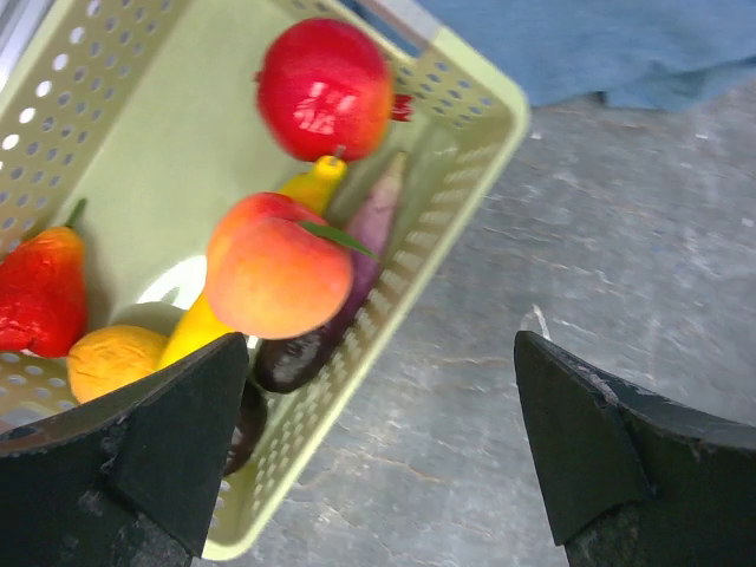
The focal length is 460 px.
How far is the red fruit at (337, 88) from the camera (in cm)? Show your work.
Real span ~ 7.0 cm
Endpoints: (258, 91), (391, 87)
Span in the image = sqrt((391 - 258)**2 + (91 - 87)**2) = 133 px
Distance from the camera = focal length * real span / span in the image = 460 * 7.0 / 133 = 24.2 cm
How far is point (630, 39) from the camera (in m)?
0.293
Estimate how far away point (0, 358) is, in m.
0.257
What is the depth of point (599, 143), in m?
0.333
